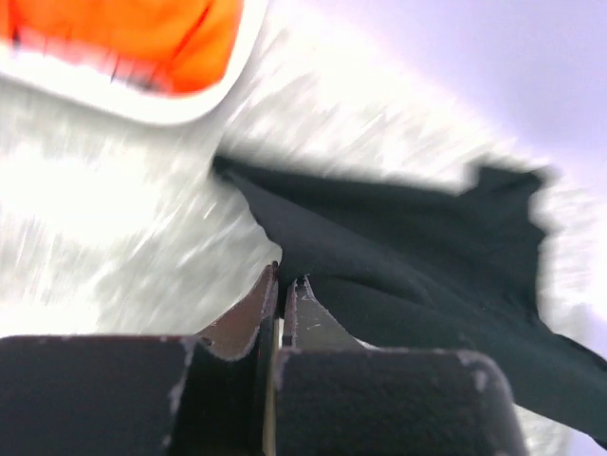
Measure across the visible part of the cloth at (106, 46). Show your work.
Physical size ≈ 16.3 cm
Opposite edges: (26, 46), (232, 46)
Apparent size = 232 - 26 = 206 px
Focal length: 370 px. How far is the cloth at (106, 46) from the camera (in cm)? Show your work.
Depth = focal length × physical size / apparent size = 370 × 16.3 / 206 = 29.3 cm
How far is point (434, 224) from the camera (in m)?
0.538
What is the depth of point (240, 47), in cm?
35.4
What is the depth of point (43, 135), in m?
0.358
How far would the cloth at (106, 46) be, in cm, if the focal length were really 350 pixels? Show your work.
Depth = focal length × physical size / apparent size = 350 × 16.3 / 206 = 27.7 cm
